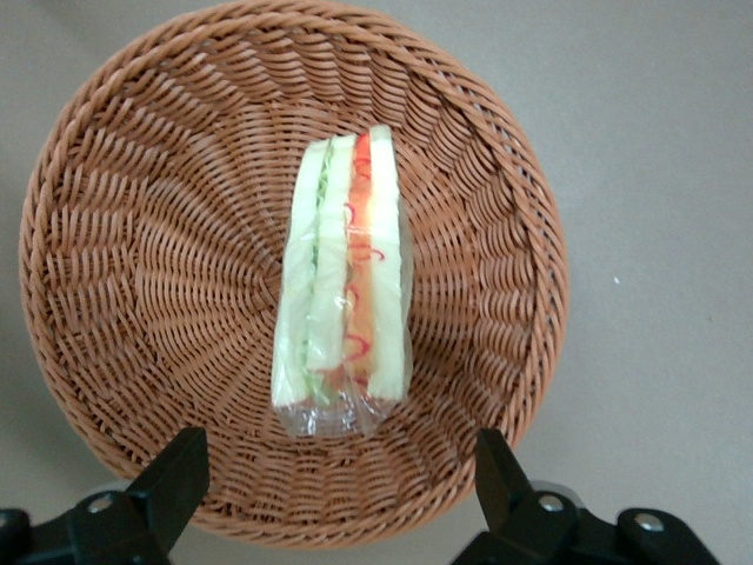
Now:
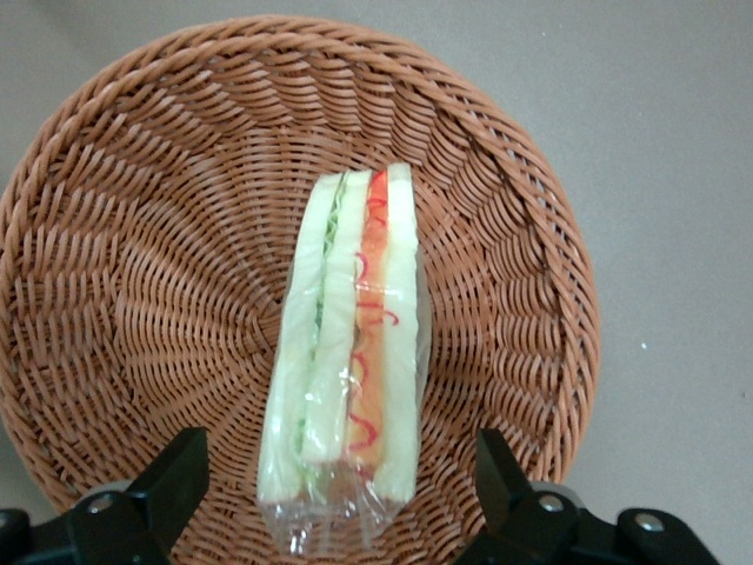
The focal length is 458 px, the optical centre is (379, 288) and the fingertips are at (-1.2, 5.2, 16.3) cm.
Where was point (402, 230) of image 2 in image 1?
[385, 181]
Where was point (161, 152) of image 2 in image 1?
[166, 132]
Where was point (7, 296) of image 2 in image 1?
[41, 270]
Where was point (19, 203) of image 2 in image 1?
[45, 185]
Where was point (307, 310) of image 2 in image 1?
[305, 251]
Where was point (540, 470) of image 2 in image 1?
[522, 390]
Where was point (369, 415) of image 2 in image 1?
[361, 331]
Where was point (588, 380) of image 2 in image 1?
[560, 307]
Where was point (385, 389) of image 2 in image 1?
[374, 310]
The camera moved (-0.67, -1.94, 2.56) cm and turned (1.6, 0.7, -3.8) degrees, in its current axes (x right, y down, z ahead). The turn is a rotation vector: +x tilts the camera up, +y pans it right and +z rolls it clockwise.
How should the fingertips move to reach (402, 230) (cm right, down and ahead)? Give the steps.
Same point in image 1: (385, 181)
Lens distortion: small
Corrected for the turn = (385, 181) rotated by (-1.6, -0.7, 3.8) degrees = (386, 195)
Shift in y = 195 - 230 = -35 px
Pixels from centre = 195 - 288 = -93 px
Depth = (focal length * move down - pixels from centre * move ahead) / shift = (458 * (-1.94) - (-93) * 2.56) / (-35) = (-888.52 - (-238.08)) / (-35) = -650.44 / (-35) = 18.6 cm
Right of the camera = (x - centre x) * depth / focal length = (402 - 379) * 18.6 / 458 = 0.9 cm
Down from the camera = (y - centre y) * depth / focal length = (230 - 288) * 18.6 / 458 = -2.4 cm
Offset = (right, down, depth) - fingertips = (0.9, -2.4, 18.6) - (-1.2, 5.2, 16.3) = (2.1, -7.6, 2.3) cm
Between the fingers? no
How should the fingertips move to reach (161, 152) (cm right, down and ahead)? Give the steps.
Same point in image 1: (166, 132)
Lens distortion: small
Corrected for the turn = (166, 132) rotated by (-1.6, -0.7, 3.8) degrees = (172, 131)
Shift in y = 131 - 152 = -21 px
Pixels from centre = 131 - 288 = -157 px
Depth = (focal length * move down - pixels from centre * move ahead) / shift = (458 * (-1.94) - (-157) * 2.56) / (-21) = (-888.52 - (-401.92)) / (-21) = -486.6 / (-21) = 23.2 cm
Right of the camera = (x - centre x) * depth / focal length = (161 - 379) * 23.2 / 458 = -11.0 cm
Down from the camera = (y - centre y) * depth / focal length = (152 - 288) * 23.2 / 458 = -6.9 cm
Offset = (right, down, depth) - fingertips = (-11.0, -6.9, 23.2) - (-1.2, 5.2, 16.3) = (-9.8, -12.1, 6.9) cm
Between the fingers? no
